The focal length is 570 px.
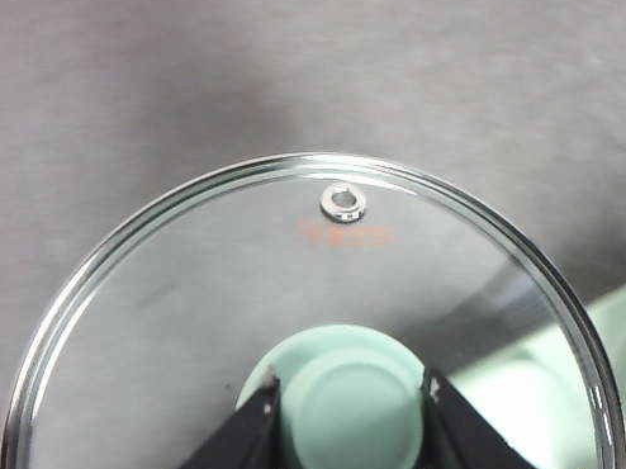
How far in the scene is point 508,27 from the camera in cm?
42.0

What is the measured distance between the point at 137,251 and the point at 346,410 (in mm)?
78

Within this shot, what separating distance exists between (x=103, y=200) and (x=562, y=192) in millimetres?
297

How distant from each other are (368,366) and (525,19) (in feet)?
1.287

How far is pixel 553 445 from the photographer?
23.5cm

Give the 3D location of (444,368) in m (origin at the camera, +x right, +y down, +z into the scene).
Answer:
(0.079, 0.081, 0.340)

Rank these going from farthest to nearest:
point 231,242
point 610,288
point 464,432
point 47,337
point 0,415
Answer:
point 610,288 > point 0,415 > point 231,242 > point 47,337 > point 464,432

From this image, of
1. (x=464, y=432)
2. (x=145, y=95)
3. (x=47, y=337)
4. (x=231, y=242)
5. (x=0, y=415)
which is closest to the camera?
(x=464, y=432)

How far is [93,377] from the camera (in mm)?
337

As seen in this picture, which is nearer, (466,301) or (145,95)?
(466,301)

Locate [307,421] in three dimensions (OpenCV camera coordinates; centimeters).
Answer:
(-0.1, 3.4, 10.5)

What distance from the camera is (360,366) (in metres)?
0.109

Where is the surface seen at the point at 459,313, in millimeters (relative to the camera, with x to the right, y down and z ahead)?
(91, 49, 349)

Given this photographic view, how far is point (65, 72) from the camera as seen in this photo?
396 millimetres

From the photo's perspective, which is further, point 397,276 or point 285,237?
point 397,276

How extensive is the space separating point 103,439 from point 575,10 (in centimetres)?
43.3

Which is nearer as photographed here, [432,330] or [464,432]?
[464,432]

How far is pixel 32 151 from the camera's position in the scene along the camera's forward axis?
1.239ft

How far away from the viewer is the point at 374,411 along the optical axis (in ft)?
0.347

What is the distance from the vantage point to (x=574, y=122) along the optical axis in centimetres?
39.7

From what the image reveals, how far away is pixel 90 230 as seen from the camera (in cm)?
36.3

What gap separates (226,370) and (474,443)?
0.881 ft

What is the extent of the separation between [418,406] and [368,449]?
1.3 cm
